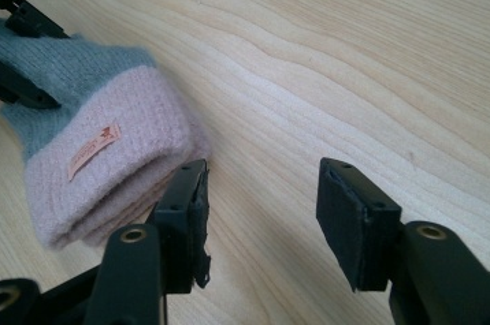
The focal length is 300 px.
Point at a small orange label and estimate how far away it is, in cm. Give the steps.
Position in the image: (95, 150)
Edge pixels: (68, 170), (118, 126)
Size in pixels = √((118 - 68)² + (170 - 126)²) = 67 px
Actual size ≈ 2.9 cm
Depth = focal length × actual size / size in pixels = 300 × 2.9 / 67 = 13.0 cm
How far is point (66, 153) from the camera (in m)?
0.14
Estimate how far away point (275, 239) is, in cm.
13.7
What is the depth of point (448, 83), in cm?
15.2
